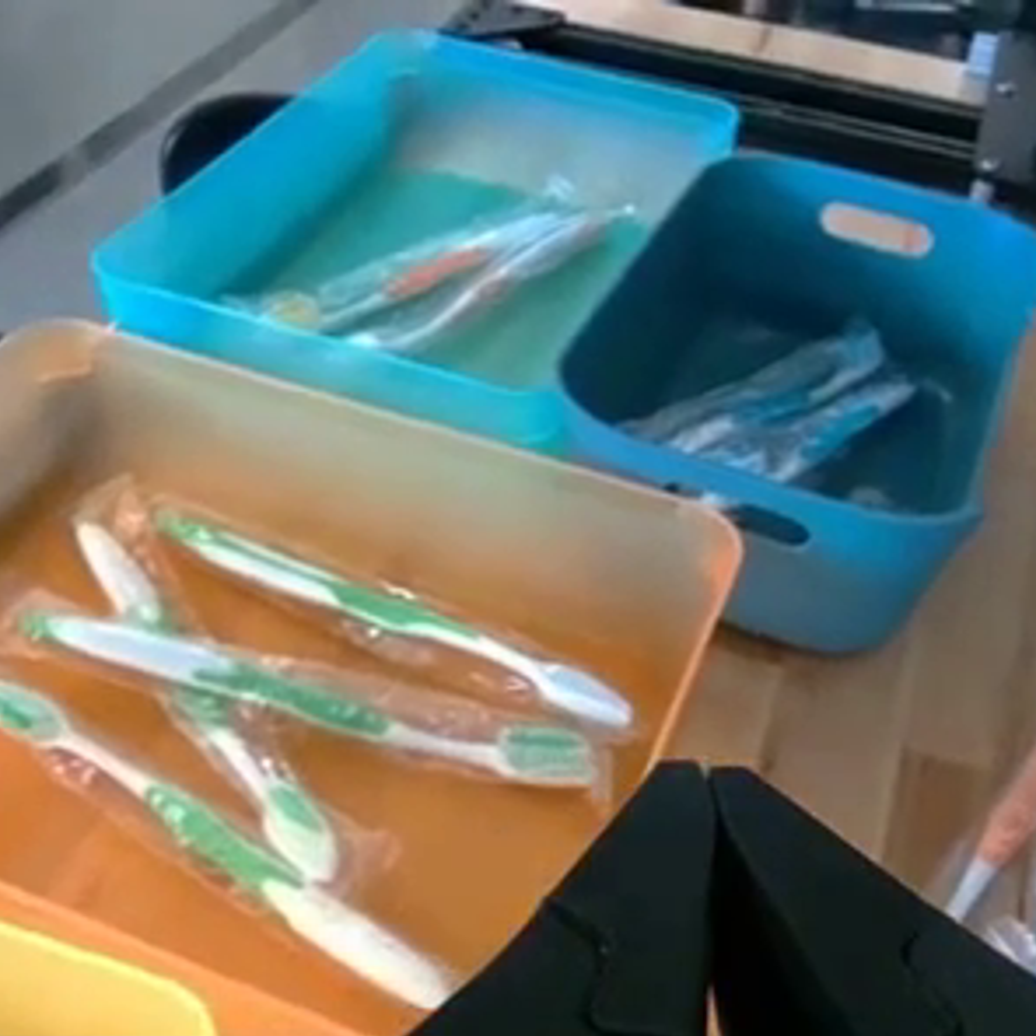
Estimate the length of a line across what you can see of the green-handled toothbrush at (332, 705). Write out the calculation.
True size ≈ 18.5 cm
Edges: (23, 631), (595, 768)
Size in pixels = √((595 - 23)² + (768 - 631)²) = 588 px
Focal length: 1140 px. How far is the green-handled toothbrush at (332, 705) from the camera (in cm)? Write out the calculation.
Distance from the camera = focal length · true size / size in pixels = 1140 · 18.5 / 588 = 35.9 cm
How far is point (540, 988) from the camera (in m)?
0.06
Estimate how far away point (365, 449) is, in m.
0.38
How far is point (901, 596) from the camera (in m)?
0.36
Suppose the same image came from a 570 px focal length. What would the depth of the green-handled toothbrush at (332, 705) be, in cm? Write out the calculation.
Distance from the camera = focal length · true size / size in pixels = 570 · 18.5 / 588 = 17.9 cm
